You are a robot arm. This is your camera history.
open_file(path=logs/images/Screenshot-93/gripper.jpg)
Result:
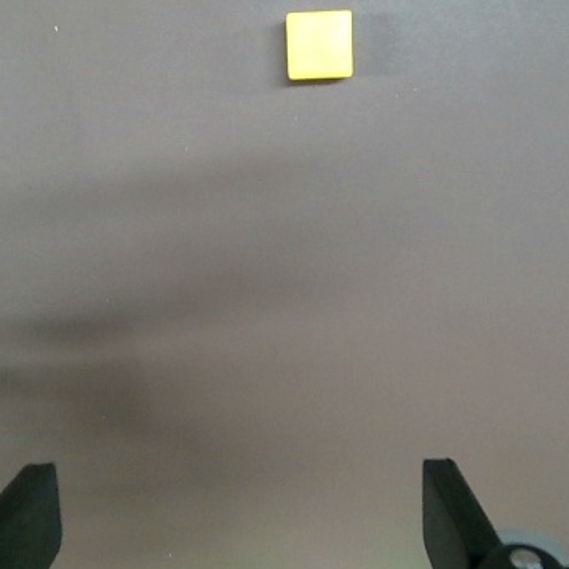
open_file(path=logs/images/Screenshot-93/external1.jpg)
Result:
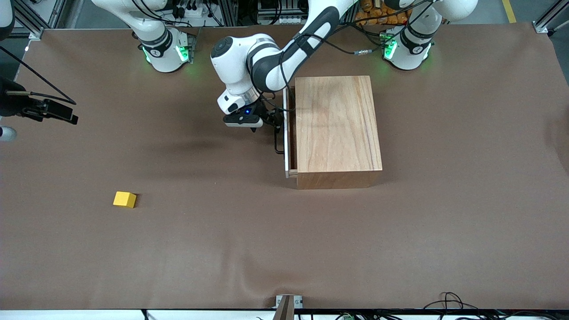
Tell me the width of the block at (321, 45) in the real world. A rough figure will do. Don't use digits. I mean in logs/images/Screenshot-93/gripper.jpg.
Five centimetres.
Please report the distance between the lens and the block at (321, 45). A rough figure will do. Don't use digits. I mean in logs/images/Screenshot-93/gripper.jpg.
Forty-nine centimetres.
